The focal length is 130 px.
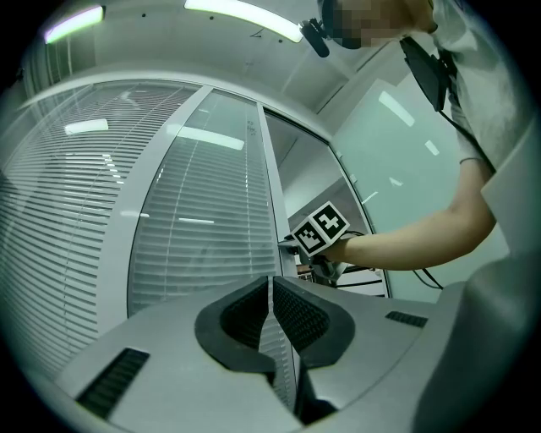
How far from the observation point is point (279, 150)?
2.81 m

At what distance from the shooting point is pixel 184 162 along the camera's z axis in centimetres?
36.4

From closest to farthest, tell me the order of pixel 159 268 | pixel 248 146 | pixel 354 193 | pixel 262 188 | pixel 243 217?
pixel 159 268 < pixel 243 217 < pixel 262 188 < pixel 248 146 < pixel 354 193

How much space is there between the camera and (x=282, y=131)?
2.43m

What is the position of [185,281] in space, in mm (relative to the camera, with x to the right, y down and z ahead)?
(-197, 152, 249)

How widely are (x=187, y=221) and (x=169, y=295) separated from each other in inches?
7.44

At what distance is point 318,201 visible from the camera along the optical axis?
2.22m

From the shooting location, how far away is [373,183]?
869 millimetres

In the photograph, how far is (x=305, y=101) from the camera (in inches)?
73.10

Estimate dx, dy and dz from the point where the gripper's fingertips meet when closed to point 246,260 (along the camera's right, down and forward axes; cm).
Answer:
(-7.3, 6.9, 23.3)

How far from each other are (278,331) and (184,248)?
326mm

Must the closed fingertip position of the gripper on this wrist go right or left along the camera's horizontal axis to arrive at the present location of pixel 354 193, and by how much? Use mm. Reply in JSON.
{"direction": "right", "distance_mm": 761}

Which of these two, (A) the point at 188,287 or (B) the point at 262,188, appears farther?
(B) the point at 262,188

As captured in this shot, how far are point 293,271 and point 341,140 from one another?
1.40 meters

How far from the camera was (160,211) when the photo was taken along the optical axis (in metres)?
0.27

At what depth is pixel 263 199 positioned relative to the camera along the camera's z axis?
17.91 inches

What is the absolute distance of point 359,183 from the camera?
97.7cm

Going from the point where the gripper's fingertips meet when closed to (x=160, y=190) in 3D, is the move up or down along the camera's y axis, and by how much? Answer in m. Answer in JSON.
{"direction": "up", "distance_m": 0.126}

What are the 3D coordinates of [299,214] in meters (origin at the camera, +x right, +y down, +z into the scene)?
(0.636, -0.041, 2.646)

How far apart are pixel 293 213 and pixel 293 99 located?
215.9cm

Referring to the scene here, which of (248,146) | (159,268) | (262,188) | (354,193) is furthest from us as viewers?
(354,193)

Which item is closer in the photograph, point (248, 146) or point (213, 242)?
point (213, 242)

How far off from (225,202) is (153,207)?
205 millimetres

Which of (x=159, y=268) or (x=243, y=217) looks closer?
(x=159, y=268)

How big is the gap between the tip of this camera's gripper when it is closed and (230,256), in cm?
25.1

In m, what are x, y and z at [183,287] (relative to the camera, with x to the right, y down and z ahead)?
(-0.200, 0.164, 0.240)

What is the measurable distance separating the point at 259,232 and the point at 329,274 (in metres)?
0.23
